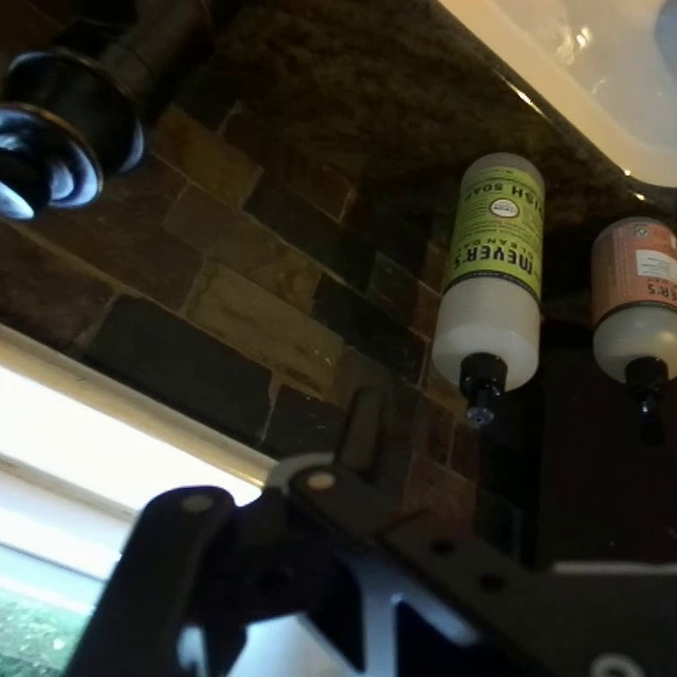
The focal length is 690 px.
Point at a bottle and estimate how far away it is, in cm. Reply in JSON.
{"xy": [486, 330], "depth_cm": 38.5}
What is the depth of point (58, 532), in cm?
36.5
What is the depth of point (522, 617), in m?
0.07
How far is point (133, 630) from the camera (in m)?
0.08
